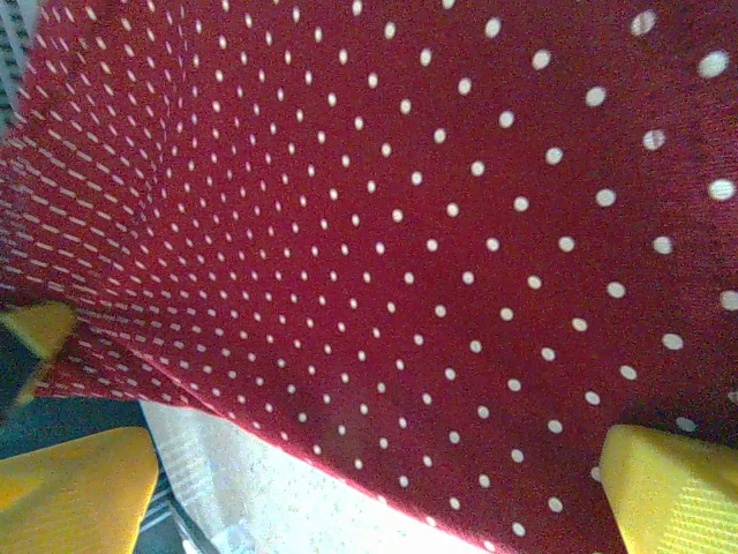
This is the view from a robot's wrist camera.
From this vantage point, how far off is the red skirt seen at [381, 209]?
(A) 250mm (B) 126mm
(B) 126mm
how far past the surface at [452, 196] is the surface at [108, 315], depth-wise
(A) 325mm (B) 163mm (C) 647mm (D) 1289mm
(B) 163mm
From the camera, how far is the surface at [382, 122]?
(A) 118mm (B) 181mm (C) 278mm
(A) 118mm
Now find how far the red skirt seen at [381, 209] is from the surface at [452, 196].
24mm
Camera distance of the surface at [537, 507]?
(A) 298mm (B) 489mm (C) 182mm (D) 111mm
(D) 111mm
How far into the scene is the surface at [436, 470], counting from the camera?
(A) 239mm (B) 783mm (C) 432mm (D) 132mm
(D) 132mm
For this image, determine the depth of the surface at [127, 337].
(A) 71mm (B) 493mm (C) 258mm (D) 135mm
(C) 258mm
